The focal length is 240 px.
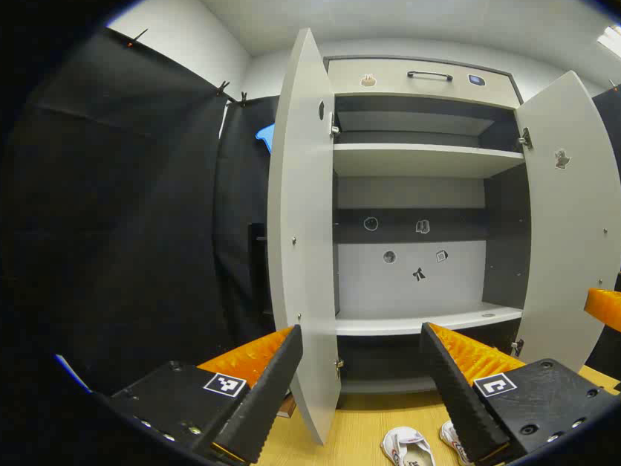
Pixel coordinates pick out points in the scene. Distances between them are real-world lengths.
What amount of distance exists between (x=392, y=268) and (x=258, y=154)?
0.736 metres

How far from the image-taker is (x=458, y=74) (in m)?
0.338

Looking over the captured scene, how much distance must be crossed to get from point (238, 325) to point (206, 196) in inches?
24.06

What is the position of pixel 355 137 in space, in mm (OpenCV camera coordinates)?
(121, -319, 640)

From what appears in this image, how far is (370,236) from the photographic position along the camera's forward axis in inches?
25.51

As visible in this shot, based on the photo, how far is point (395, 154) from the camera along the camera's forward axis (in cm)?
45.9

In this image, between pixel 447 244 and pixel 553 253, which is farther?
pixel 447 244

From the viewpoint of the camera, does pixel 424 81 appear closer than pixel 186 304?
Yes

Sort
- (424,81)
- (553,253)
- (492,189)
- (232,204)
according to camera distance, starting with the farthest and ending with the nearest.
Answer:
(232,204) → (492,189) → (424,81) → (553,253)

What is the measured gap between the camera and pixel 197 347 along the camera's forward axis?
0.769m

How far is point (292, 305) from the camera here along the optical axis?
0.767ft

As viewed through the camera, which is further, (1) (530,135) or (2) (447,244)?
(2) (447,244)

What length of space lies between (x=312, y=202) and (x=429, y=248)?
0.452 metres

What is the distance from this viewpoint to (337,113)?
0.519m

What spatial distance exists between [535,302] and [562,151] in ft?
1.251

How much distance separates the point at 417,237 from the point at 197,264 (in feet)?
2.574

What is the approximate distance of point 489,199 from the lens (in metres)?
0.545

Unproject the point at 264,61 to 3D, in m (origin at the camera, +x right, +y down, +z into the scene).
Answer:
(-0.484, -1.494, 1.390)

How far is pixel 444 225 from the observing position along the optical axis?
0.599m

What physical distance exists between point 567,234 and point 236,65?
6.836 ft

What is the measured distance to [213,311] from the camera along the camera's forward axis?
88.0 cm

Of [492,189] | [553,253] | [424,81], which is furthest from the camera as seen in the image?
[492,189]

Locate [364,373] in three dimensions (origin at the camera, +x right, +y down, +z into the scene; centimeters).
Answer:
(12.1, 44.7, 54.5)
